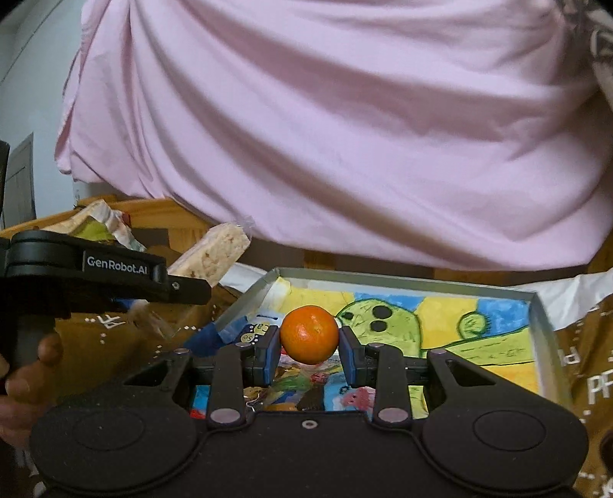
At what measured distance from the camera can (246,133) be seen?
350mm

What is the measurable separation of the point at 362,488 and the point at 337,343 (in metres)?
0.10

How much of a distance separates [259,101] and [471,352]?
409 mm

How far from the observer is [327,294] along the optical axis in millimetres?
379

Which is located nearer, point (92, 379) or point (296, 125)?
point (92, 379)

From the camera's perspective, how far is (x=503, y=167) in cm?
31.2

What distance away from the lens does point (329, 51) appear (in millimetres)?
314

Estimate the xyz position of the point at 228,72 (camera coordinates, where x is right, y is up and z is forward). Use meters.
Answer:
(-0.127, 0.294, 0.356)

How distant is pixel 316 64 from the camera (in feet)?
1.06

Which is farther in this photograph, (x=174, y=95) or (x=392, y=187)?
(x=174, y=95)

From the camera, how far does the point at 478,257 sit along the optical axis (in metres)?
0.31

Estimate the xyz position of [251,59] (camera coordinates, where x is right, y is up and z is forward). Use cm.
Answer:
(-9.3, 31.9, 35.8)

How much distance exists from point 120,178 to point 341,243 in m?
0.50

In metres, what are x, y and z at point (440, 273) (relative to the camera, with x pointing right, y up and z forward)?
(0.173, -0.012, 0.353)

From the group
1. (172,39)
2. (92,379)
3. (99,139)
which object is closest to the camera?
(92,379)

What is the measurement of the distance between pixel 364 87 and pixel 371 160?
0.343ft

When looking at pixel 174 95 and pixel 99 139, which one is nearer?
pixel 174 95

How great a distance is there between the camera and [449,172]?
0.33m

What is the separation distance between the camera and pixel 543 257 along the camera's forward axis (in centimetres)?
28.6

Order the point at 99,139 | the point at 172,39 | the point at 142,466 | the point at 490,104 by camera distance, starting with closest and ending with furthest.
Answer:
1. the point at 142,466
2. the point at 490,104
3. the point at 172,39
4. the point at 99,139

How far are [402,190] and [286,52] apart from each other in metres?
0.26

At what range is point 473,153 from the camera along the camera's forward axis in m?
0.32

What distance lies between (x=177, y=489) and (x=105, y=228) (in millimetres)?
476
